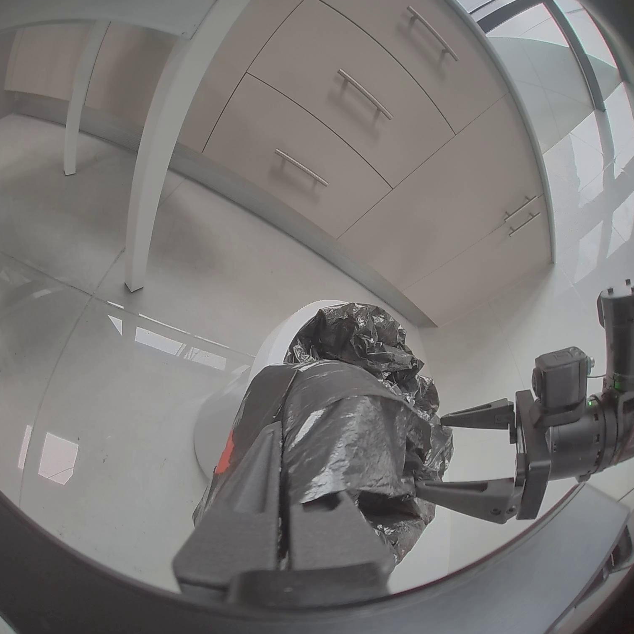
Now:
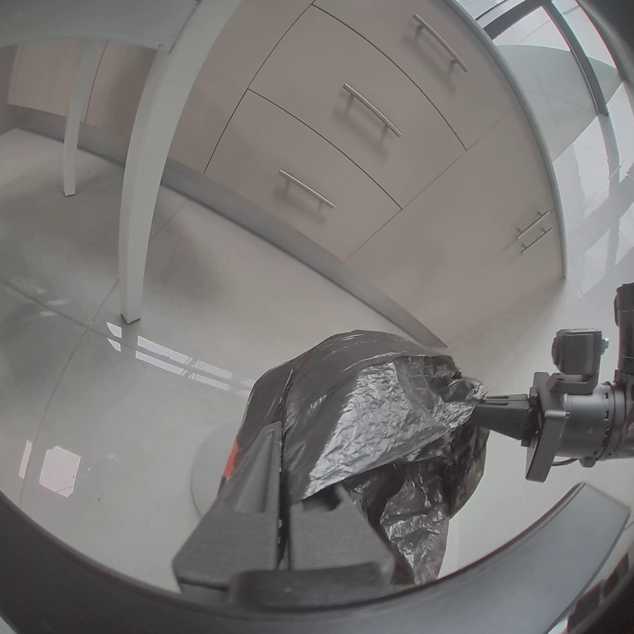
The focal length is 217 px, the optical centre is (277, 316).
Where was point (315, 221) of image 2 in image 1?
[309, 199]
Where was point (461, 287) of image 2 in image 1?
[450, 266]
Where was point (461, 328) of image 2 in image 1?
[450, 308]
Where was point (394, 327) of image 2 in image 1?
[385, 305]
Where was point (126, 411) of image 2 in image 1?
[131, 374]
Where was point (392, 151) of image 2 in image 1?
[383, 133]
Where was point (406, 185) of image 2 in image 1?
[396, 166]
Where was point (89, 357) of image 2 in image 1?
[94, 324]
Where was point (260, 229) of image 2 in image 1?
[255, 208]
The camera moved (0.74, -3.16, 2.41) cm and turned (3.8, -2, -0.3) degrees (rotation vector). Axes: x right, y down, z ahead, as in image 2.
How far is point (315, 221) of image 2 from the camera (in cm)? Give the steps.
In image 1: (309, 199)
Lens distortion: too large to triangulate
Depth by eye ≈ 53.8 cm
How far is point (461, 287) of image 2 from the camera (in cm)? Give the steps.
In image 1: (450, 266)
Lens distortion: too large to triangulate
Depth by eye ≈ 62.5 cm
